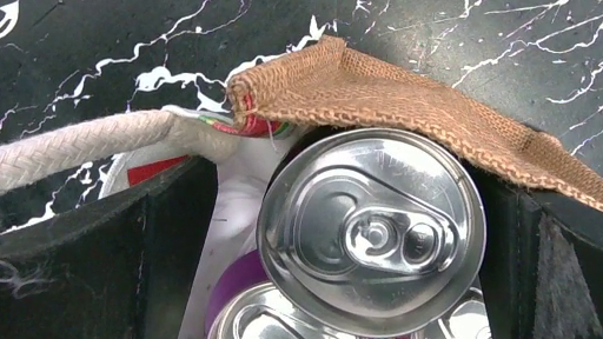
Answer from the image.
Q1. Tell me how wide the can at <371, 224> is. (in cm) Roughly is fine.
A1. ~6cm.

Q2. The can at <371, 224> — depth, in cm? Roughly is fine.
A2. ~12cm.

